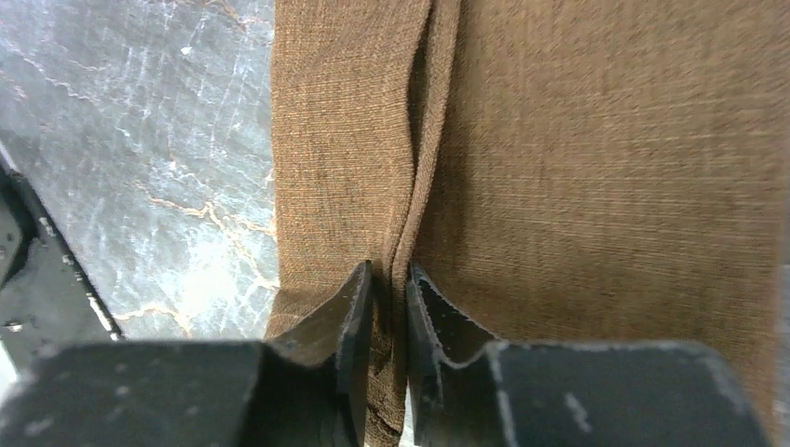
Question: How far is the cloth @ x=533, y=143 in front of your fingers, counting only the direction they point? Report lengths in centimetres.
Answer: 2.3 centimetres

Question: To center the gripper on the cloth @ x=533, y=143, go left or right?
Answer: Right

